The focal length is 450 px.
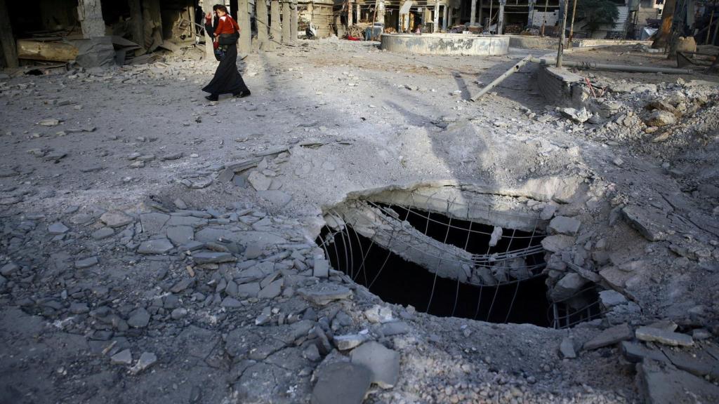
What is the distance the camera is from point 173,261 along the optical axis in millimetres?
3314

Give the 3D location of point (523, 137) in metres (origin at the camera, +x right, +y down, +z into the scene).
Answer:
(2.21, -0.86, 6.11)

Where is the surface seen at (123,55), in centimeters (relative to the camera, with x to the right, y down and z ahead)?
(-592, -367, 1138)

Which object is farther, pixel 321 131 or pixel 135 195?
pixel 321 131

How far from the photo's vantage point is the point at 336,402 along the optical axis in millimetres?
2275

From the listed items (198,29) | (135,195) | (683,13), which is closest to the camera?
(135,195)

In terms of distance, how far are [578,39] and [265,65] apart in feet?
47.5

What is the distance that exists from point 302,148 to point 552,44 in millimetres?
16613

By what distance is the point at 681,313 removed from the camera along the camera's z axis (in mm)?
3203

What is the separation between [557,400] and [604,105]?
218 inches

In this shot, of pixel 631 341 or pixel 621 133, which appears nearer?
pixel 631 341

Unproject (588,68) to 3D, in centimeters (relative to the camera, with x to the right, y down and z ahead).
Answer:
(427, -249, 846)

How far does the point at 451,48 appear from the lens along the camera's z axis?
50.5 feet

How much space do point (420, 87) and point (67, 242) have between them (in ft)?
23.9

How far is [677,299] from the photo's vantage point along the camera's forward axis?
11.3ft

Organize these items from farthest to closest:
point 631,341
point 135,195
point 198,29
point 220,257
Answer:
point 198,29 > point 135,195 > point 220,257 > point 631,341

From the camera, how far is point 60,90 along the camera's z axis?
8.35 metres

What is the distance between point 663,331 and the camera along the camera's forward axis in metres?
2.77

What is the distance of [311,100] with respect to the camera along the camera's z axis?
795 cm

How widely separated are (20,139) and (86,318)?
4.12 meters

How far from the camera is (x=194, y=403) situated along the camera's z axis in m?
2.32

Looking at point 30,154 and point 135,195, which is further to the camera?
point 30,154

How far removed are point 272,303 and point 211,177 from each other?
207 cm
